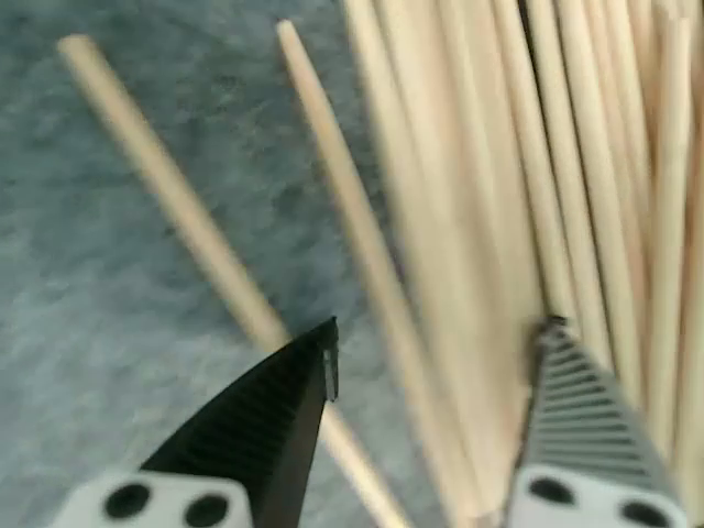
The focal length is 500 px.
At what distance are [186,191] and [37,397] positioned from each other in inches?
2.53

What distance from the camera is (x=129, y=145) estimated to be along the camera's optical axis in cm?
11.6

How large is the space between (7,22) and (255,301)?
0.276 ft

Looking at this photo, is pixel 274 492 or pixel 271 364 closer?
pixel 274 492

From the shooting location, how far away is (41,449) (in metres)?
0.127

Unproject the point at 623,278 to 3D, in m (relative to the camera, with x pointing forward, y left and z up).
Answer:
(0.124, -0.068, -0.004)

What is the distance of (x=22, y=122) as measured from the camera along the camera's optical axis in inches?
4.48

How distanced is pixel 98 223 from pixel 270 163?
43 millimetres

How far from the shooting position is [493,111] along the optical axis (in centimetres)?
11.5

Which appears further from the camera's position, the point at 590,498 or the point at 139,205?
the point at 139,205

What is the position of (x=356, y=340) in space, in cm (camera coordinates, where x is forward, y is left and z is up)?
(12.7, -0.1, -2.0)

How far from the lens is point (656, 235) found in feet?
0.407

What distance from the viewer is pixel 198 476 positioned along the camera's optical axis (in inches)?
3.30

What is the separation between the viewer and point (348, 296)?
4.94 inches

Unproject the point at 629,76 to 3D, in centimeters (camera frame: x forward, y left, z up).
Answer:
(11.7, -6.5, 4.4)

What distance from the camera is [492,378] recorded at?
0.126 m

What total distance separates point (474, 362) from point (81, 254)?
0.326 ft

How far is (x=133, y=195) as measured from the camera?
118 mm

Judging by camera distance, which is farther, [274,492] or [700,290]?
[700,290]

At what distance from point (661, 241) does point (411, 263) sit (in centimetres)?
6.2

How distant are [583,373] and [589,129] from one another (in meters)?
0.056
